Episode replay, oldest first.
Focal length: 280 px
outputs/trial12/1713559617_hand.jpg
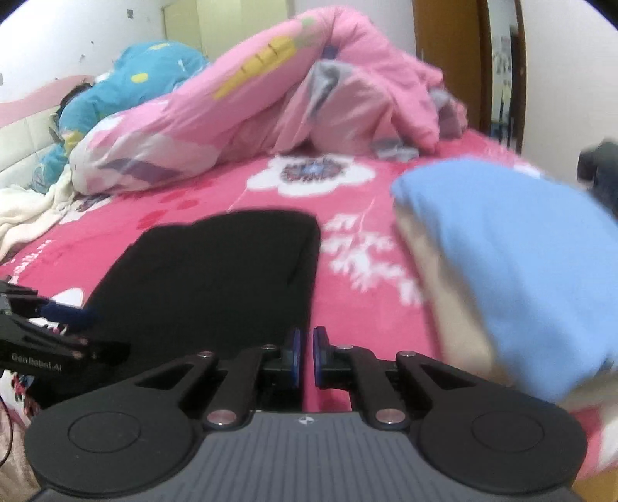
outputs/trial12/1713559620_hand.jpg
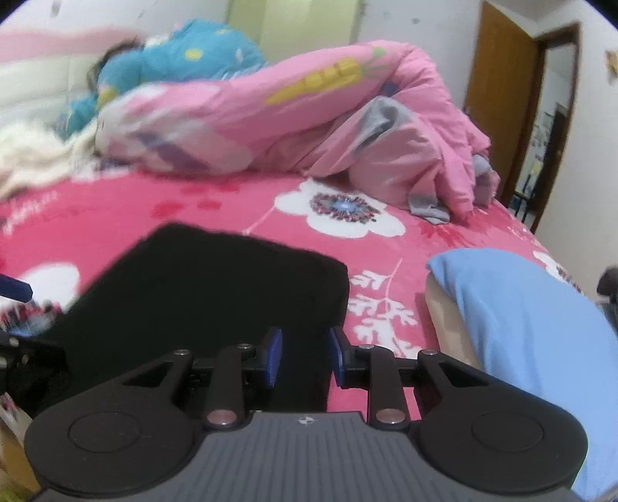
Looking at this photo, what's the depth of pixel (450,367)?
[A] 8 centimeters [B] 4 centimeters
A

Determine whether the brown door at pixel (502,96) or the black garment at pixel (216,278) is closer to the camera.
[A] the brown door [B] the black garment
B

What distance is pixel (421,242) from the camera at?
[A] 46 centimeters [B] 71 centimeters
A

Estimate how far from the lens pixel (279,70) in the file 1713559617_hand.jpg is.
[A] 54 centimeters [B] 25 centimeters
A

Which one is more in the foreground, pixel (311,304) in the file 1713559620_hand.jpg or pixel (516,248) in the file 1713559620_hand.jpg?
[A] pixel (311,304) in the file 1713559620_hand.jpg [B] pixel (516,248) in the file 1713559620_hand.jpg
A

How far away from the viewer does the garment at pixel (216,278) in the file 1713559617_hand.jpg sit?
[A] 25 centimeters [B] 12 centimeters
A

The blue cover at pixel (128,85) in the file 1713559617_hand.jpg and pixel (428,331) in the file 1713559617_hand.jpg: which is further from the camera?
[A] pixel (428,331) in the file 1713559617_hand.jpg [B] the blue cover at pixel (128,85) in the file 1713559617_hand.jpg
B

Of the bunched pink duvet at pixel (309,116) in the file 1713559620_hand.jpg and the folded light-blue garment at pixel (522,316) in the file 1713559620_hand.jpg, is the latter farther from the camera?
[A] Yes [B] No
B

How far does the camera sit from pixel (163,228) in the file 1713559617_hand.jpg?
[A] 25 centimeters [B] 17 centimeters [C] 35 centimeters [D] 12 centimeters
C

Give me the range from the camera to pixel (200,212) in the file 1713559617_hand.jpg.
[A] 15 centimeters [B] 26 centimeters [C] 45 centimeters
C

